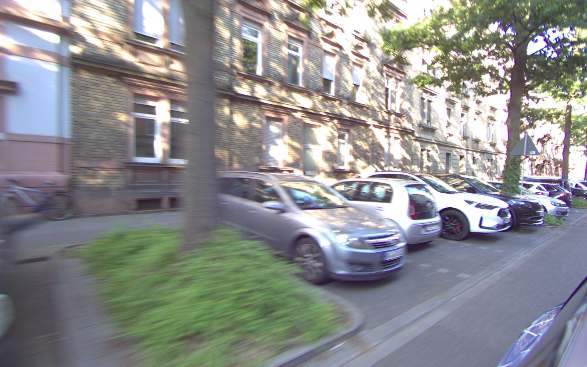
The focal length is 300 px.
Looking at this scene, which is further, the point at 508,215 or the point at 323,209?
the point at 508,215

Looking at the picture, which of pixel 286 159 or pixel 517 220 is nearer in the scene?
pixel 517 220

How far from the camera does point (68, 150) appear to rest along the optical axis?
26.7ft

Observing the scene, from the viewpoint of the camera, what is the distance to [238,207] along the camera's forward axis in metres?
5.49

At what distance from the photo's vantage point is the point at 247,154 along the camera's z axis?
11832mm

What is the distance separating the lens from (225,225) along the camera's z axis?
19.3ft

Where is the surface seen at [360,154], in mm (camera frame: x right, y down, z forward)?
(3869, -1327, 16575)

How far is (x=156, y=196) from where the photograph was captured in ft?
31.0

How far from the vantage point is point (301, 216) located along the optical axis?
4.37m

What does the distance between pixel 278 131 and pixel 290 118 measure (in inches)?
31.4

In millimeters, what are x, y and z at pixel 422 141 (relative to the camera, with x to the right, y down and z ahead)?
(9015, -2556, 20670)

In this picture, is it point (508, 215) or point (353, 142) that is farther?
point (353, 142)

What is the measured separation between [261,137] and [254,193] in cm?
708

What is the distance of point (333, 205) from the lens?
4.82 meters

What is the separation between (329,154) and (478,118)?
21265 millimetres

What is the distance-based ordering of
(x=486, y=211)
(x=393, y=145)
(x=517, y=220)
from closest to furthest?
(x=486, y=211), (x=517, y=220), (x=393, y=145)

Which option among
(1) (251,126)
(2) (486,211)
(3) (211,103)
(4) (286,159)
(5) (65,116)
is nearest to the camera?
(3) (211,103)

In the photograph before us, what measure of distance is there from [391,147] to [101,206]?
15.5 metres

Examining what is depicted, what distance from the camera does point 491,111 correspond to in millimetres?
30112

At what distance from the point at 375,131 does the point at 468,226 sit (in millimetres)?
10609

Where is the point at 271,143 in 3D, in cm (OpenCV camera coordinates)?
(-76, -147, 1280)

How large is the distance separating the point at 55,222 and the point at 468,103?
2885cm

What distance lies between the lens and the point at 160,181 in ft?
31.6
